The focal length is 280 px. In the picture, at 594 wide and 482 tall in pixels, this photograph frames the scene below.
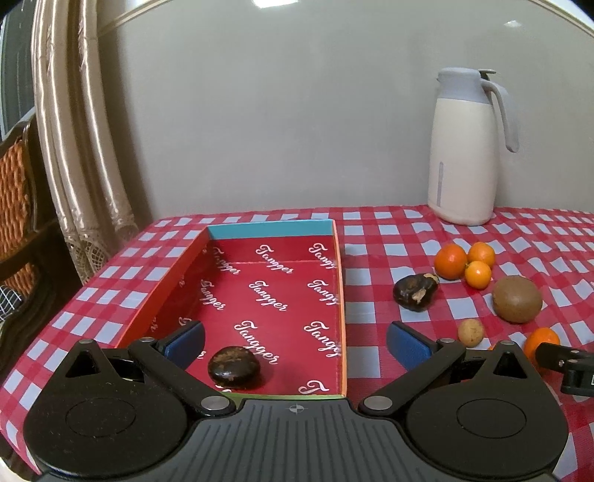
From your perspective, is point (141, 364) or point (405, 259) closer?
point (141, 364)

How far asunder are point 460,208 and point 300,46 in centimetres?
41.7

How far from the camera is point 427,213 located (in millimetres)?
449

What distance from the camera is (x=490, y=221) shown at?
412mm

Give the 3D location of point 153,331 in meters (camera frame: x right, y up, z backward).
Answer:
(-0.129, -0.068, -0.222)

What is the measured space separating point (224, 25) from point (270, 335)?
22.70 inches

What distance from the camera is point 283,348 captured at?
0.781ft

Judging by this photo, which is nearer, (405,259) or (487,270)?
(487,270)

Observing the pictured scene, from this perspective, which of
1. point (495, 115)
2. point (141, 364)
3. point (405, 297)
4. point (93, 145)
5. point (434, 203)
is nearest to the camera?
point (141, 364)

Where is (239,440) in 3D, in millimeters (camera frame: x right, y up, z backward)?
(-12, -38, -48)

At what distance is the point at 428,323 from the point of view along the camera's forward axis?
0.807ft

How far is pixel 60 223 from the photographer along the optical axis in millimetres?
481

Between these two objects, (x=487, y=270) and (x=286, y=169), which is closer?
(x=487, y=270)

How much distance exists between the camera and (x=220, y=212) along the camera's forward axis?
0.617 meters

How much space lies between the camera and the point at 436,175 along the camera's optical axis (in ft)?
1.350

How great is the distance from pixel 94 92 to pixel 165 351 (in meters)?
0.653

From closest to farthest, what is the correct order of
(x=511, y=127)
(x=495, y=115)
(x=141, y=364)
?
(x=141, y=364) < (x=511, y=127) < (x=495, y=115)

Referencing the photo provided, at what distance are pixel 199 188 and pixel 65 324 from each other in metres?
0.415

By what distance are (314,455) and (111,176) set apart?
680 millimetres

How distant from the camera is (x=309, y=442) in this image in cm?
4.8

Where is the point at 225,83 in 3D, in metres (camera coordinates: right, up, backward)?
(-0.143, 0.349, -0.471)

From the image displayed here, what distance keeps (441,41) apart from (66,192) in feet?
2.798

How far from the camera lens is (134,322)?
0.196 meters
